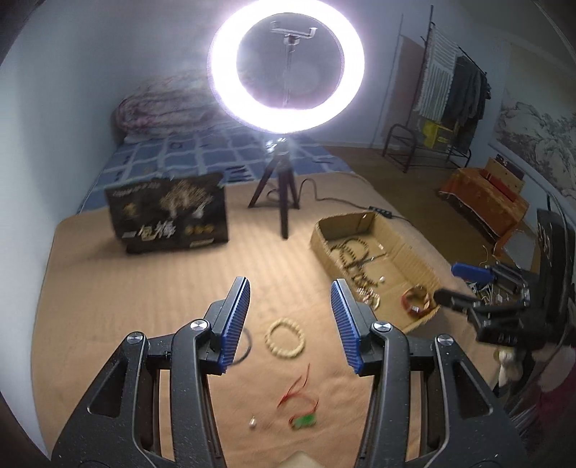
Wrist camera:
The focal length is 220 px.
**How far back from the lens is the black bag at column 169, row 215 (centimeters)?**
36.3

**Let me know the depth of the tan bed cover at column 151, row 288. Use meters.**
0.324

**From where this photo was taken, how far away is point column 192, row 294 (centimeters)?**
33.4

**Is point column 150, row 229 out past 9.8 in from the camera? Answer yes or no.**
yes

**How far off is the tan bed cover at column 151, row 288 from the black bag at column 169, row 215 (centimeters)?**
13.5

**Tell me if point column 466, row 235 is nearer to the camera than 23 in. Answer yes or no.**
no

